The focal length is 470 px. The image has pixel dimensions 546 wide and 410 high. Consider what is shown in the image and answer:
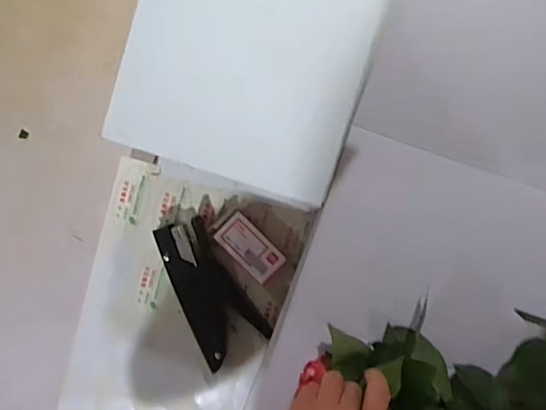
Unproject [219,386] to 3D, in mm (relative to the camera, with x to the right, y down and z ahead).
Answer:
(-56, 191, 501)

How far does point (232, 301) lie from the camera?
0.485m

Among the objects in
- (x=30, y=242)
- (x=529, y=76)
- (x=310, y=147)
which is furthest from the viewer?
(x=30, y=242)

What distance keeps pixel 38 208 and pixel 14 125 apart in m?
0.098

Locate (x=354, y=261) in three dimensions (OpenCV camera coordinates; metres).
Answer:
(0.078, 0.054, 0.455)

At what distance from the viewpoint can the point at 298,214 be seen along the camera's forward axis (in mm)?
482

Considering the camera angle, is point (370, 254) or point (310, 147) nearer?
point (310, 147)

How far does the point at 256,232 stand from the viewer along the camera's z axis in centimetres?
47.4

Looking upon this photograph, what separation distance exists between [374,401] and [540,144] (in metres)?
0.280

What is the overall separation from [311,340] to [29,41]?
436mm

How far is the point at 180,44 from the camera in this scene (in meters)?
0.314

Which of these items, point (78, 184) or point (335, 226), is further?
point (78, 184)

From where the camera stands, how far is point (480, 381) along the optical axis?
1.388 feet

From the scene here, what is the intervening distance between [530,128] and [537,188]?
5.7 centimetres

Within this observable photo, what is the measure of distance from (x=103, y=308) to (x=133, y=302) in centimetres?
3.2

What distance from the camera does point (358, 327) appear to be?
454 millimetres

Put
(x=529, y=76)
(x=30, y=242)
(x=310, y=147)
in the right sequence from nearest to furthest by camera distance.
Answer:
(x=310, y=147)
(x=529, y=76)
(x=30, y=242)

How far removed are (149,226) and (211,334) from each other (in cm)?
12.8

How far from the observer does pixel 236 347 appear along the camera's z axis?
0.495 m

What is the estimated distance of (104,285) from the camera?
0.495 metres

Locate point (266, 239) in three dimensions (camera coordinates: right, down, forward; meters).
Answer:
(-0.007, 0.035, 0.476)

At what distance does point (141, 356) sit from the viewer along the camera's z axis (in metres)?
0.494
